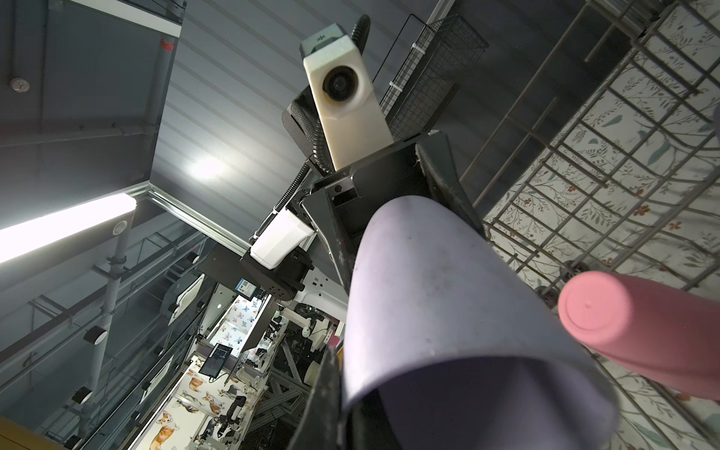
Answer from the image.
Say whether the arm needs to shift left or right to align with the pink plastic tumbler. I'd say right.
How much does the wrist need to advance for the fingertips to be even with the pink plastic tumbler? About 2.9 inches along the axis.
